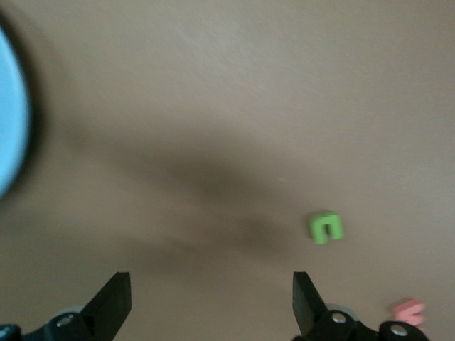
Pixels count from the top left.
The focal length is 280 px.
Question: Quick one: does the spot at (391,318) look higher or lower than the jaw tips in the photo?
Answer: Lower.

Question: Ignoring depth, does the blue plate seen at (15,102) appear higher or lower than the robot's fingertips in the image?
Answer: Higher.

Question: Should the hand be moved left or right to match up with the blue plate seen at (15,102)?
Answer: Left.

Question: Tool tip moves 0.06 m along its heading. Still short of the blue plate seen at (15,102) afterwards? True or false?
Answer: False.

